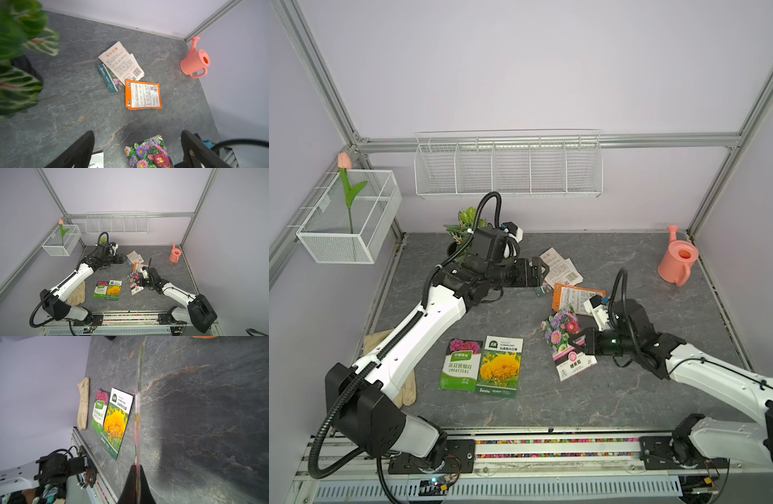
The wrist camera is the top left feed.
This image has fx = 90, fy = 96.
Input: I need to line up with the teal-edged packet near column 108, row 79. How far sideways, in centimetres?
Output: 10.0 cm left.
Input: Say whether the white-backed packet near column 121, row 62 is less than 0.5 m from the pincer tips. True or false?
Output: True.
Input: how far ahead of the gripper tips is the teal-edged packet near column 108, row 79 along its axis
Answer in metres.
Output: 0.256 m.
